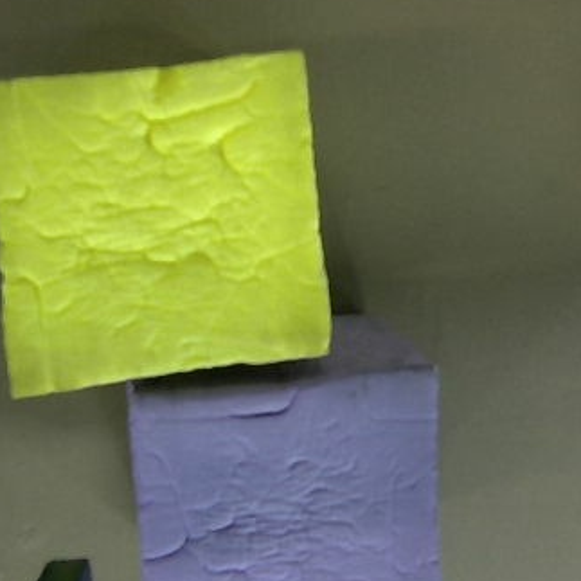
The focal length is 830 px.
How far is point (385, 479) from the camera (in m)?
0.169
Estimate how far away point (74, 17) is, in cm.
20.5
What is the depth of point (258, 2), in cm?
21.1
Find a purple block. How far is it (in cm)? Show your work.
Location: (288, 477)
Endpoints: (137, 497), (435, 475)
Size in pixels = sqrt((435 - 137)^2 + (497 - 475)^2) = 299 px
True size ≈ 6.0 cm
Depth = focal length * true size / size in pixels = 830 * 6.0 / 299 = 16.7 cm
